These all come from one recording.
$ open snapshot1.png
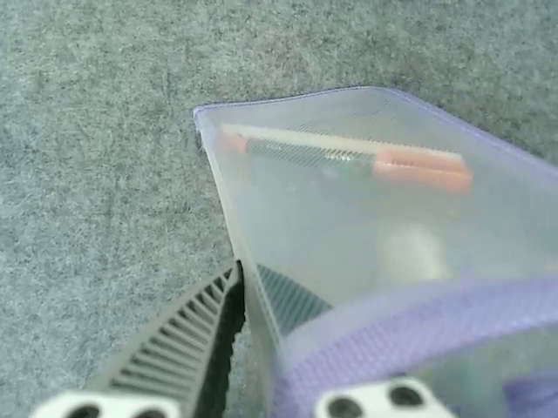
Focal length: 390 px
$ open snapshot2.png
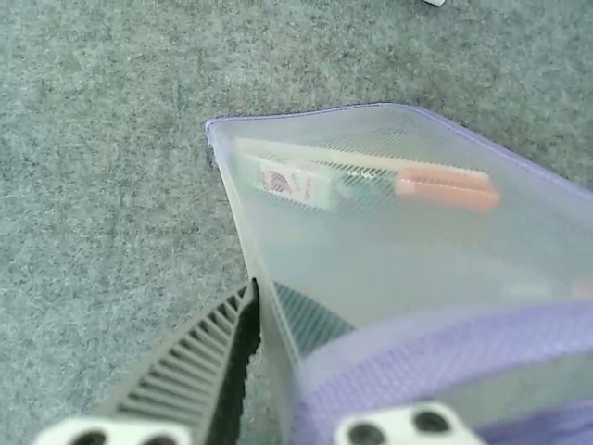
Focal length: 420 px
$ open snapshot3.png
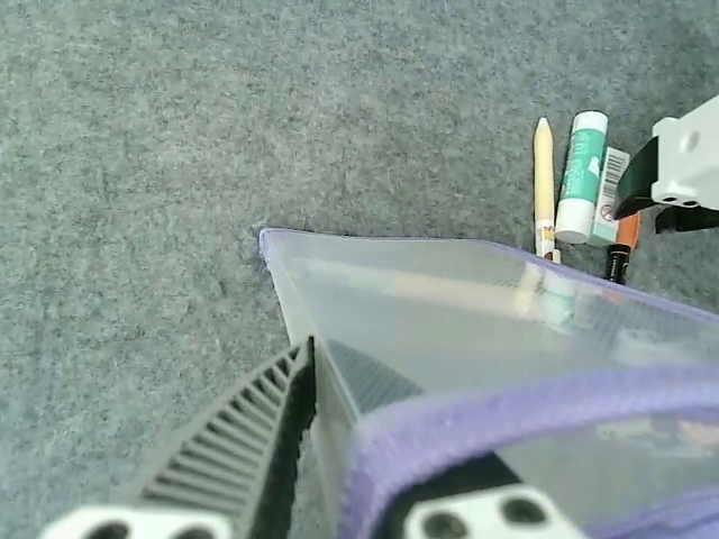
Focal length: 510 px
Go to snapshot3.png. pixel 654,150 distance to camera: 25.2 centimetres.
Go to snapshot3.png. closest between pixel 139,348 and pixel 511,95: Pixel 139,348.
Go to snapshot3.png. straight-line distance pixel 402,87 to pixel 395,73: 0.9 centimetres.
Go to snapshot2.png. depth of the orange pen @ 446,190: 21.1 centimetres.
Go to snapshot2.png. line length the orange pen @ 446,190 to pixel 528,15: 15.9 centimetres.
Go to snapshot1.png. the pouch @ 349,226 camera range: 21.3 centimetres.
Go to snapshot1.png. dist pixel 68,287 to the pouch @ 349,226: 17.2 centimetres.
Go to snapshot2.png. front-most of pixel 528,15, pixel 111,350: Pixel 111,350.
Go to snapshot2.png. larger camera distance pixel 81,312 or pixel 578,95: Pixel 578,95.
